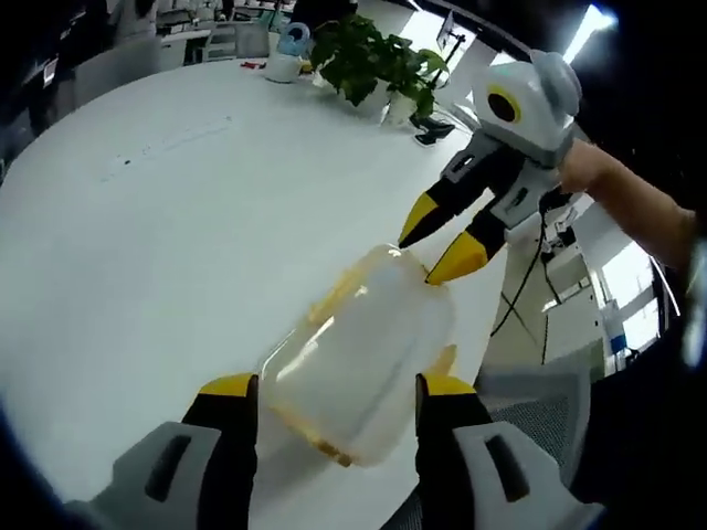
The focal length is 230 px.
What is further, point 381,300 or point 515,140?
point 381,300

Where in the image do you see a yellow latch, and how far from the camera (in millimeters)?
(304, 436), 162 millimeters

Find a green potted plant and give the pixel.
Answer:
[370, 66]

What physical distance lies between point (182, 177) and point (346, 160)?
0.912 feet

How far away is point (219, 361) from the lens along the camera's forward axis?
0.173 metres

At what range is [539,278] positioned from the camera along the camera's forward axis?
2.391 m

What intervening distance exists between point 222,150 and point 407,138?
0.500 m

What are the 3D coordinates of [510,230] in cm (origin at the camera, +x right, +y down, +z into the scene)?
(11.5, -2.6, 13.3)

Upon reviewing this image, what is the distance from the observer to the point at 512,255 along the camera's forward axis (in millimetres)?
2196

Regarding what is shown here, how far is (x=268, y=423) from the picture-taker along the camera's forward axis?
16.2 cm

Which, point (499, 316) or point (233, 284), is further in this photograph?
point (499, 316)

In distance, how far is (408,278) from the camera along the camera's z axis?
11.95 inches

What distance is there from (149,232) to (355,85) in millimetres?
553

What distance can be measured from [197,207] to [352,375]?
0.262 m

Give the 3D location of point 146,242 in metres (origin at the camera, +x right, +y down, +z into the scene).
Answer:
(-0.225, -0.028, 0.189)

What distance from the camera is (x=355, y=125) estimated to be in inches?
19.61

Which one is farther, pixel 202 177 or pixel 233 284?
pixel 202 177

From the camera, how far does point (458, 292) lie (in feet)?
1.098

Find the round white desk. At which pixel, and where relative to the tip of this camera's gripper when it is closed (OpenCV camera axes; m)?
[166,221], offset (-0.210, -0.105, 0.087)

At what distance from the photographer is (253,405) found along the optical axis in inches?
3.27
